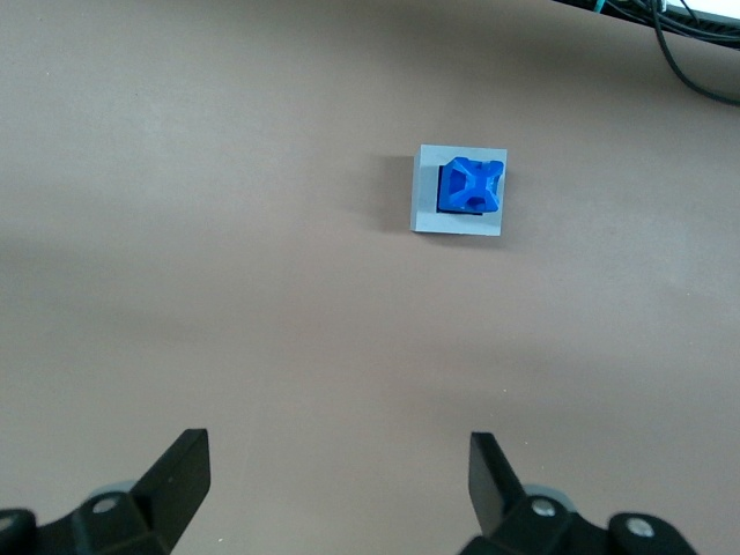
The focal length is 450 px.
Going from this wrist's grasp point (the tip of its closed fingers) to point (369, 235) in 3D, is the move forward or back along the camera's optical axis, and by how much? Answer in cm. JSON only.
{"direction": "forward", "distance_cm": 39.5}

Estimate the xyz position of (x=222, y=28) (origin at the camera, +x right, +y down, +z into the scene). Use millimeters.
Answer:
(-179, -293, 518)

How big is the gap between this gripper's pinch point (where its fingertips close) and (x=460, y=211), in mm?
353

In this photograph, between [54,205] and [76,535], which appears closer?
[76,535]

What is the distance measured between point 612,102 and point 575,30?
96mm

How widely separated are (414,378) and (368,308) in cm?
10.9

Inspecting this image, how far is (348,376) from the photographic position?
1.862ft

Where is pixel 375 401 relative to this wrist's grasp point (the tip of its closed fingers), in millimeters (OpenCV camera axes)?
(10, 105, 417)

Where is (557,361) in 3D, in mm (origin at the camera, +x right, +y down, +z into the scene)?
(236, 107, 572)

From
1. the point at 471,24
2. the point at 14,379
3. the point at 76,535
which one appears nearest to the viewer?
the point at 76,535

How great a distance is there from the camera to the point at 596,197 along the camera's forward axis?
21.70 inches

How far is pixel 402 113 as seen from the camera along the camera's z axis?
0.535m

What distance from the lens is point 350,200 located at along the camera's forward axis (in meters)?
0.545

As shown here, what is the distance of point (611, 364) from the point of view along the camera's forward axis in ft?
1.885

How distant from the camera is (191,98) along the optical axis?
52.6cm

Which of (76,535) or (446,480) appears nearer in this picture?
(76,535)

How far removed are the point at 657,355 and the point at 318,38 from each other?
0.581m

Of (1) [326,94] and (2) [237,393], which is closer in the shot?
(1) [326,94]

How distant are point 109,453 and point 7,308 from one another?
22.2 centimetres

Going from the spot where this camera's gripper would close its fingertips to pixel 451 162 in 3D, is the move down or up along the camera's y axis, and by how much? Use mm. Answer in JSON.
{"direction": "up", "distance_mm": 170}

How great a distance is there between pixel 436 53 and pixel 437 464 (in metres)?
0.514

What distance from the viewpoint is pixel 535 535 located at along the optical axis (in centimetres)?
8.8

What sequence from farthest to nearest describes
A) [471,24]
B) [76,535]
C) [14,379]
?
[14,379]
[471,24]
[76,535]

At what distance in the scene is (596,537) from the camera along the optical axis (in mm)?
96

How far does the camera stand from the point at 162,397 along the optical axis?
56.5 centimetres

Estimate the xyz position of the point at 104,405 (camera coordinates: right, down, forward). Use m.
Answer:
(-0.346, 0.163, 0.564)

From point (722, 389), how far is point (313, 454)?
0.544 metres
